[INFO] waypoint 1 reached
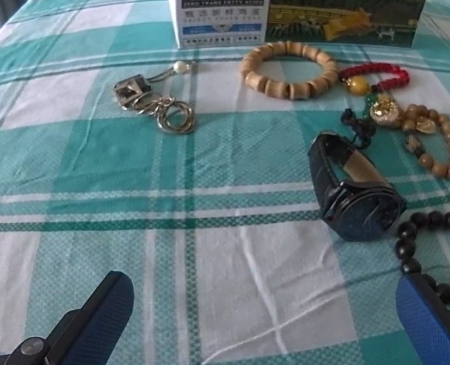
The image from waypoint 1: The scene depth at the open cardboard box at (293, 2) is 28.3 centimeters.
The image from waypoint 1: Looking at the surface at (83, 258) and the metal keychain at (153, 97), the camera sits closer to the surface at (83, 258).
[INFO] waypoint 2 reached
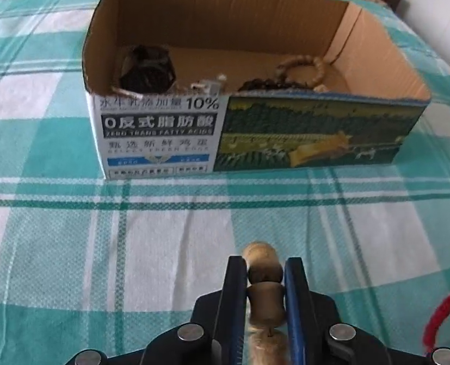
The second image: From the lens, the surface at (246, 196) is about 26.0 centimeters away.
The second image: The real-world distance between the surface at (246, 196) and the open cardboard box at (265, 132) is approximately 5.3 centimeters.
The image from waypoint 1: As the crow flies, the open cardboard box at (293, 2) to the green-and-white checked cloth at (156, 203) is 22.8 centimeters.
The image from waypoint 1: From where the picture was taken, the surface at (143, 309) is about 15.4 centimeters away.
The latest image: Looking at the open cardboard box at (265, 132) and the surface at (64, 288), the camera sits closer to the surface at (64, 288).
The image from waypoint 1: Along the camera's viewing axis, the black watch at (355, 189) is 15.8 centimeters out.
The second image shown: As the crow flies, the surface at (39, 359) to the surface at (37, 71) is 29.6 centimeters.
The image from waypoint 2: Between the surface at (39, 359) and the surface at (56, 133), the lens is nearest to the surface at (39, 359).
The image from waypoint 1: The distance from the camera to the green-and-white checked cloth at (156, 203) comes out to 19.5 centimeters.
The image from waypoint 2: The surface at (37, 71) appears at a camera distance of 32.2 centimeters.
